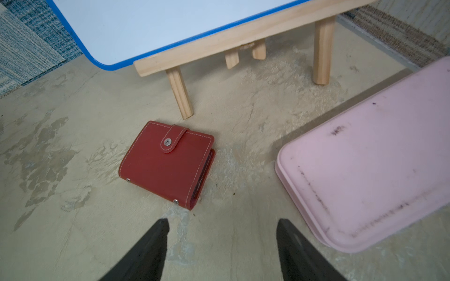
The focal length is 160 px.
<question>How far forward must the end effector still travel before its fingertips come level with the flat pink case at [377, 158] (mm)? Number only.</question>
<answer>48</answer>
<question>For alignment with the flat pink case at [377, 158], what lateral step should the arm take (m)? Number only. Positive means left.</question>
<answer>-0.127</answer>
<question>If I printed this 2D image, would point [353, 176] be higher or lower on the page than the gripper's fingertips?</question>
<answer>higher</answer>
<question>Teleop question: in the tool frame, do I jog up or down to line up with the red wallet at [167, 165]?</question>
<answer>down</answer>
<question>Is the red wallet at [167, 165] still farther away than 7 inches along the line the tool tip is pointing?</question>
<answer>no</answer>
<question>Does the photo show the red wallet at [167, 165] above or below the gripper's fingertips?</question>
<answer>above</answer>
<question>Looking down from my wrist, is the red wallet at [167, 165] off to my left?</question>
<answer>yes</answer>
